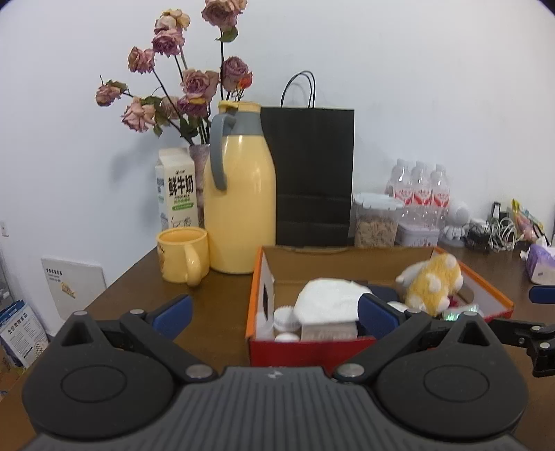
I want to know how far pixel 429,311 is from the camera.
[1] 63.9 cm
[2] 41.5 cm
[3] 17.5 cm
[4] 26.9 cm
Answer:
4
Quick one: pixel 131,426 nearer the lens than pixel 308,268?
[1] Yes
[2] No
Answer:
1
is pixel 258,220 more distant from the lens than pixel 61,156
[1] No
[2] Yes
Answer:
1
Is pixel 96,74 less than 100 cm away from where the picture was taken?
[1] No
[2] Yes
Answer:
2
